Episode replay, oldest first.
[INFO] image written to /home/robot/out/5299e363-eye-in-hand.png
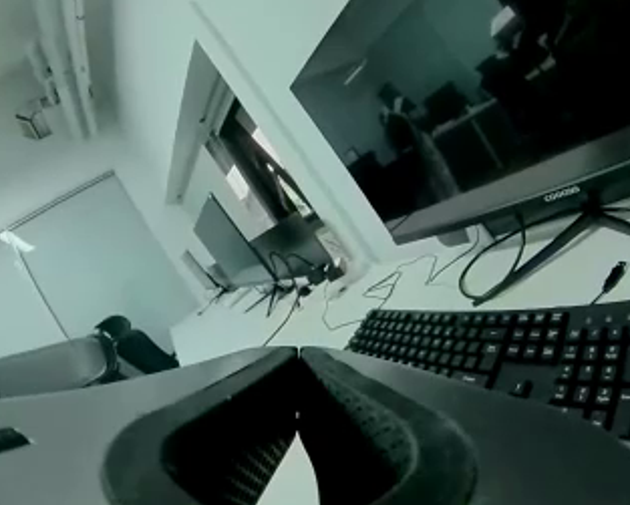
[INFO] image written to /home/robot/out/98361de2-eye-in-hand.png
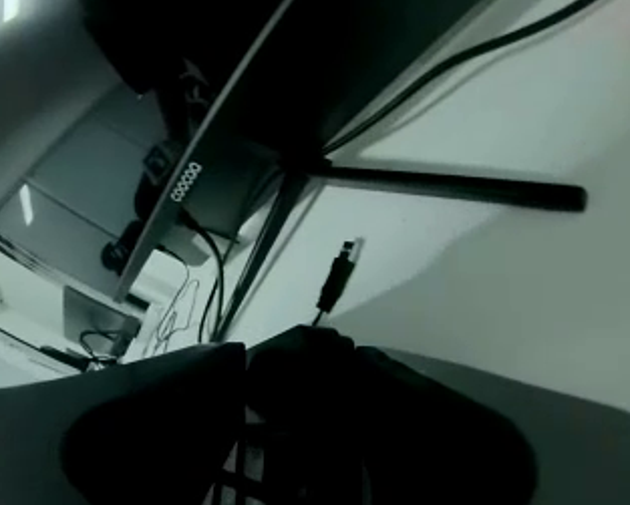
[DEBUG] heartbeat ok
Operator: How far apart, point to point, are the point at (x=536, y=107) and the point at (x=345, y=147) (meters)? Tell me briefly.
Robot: That's roughly 0.17 m.
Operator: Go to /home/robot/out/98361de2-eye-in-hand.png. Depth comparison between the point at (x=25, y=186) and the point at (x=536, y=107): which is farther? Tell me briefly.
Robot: The farther one is the point at (x=25, y=186).
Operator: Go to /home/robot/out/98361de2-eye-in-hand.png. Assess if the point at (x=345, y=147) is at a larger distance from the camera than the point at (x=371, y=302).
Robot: Yes.
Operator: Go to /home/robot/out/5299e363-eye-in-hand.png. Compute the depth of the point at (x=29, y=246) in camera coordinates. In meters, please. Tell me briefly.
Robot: 2.25 m or so.
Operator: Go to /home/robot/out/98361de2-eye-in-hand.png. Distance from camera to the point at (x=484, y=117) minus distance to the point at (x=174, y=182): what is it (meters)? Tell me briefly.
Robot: Roughly -0.04 m.
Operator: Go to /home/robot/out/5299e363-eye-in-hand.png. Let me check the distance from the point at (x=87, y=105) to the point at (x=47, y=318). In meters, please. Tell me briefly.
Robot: Around 2.01 m, point to point.
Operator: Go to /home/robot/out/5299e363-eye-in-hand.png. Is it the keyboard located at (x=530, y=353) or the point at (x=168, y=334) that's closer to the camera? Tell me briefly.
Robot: the keyboard located at (x=530, y=353)
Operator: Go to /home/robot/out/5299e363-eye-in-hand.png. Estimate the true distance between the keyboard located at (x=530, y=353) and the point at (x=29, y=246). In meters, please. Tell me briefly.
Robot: roughly 3.52 m
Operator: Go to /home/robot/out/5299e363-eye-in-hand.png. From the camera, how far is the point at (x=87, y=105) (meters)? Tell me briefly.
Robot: The camera is 2.12 m from the point at (x=87, y=105).
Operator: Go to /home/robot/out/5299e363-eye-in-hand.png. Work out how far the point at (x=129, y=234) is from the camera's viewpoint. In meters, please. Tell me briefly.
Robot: The camera is 2.72 m from the point at (x=129, y=234).
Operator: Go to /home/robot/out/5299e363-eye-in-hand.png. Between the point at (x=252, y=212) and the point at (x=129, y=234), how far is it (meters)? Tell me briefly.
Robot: Looks like 1.60 m.
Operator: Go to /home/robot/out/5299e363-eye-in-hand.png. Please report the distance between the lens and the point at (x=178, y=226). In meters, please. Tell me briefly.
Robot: About 2.93 m from the camera.
